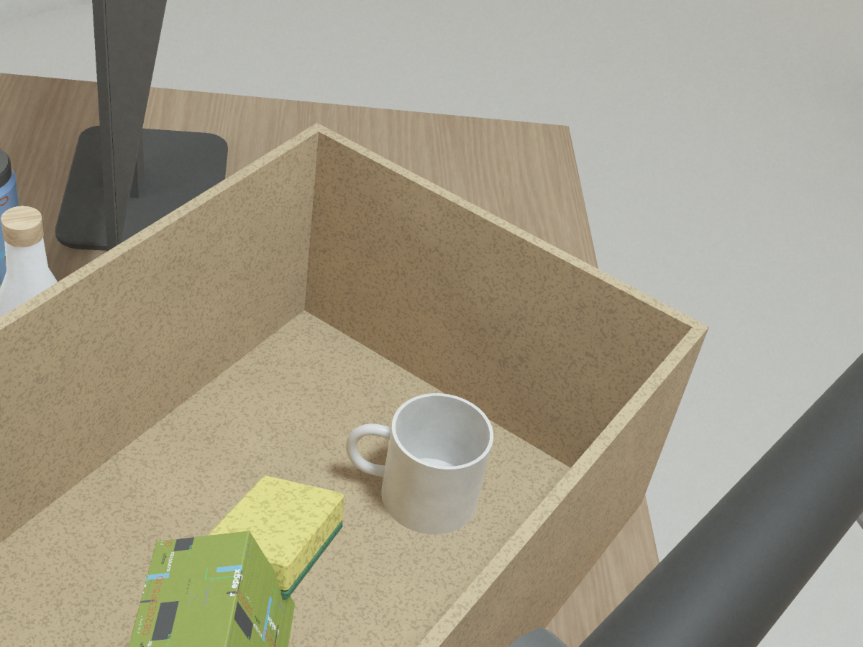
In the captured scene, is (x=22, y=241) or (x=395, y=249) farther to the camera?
(x=395, y=249)

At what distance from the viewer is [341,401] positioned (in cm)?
116.0

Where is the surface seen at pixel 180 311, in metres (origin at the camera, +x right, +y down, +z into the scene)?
(-0.216, -0.010, 1.054)

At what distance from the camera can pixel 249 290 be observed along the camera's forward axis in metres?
1.136

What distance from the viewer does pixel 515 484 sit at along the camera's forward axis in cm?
111.2

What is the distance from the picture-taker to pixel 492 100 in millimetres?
3388

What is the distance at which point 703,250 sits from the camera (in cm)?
300.0

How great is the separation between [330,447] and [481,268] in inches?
8.48

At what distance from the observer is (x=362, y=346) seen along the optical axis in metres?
1.219

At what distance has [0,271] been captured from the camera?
1164 millimetres

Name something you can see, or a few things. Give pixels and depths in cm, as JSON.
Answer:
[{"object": "mug", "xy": [434, 442], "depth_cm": 110.2}, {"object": "monitor", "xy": [122, 111], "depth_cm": 107.6}]

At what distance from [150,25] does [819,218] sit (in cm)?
229.6

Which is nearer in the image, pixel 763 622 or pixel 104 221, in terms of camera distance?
pixel 763 622

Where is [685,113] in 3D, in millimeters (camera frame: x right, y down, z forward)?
(721, -597, 3472)

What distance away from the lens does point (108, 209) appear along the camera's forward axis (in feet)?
3.466

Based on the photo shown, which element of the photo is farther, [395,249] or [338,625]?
[395,249]

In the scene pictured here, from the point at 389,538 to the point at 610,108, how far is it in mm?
2575

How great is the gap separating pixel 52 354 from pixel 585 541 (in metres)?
0.437
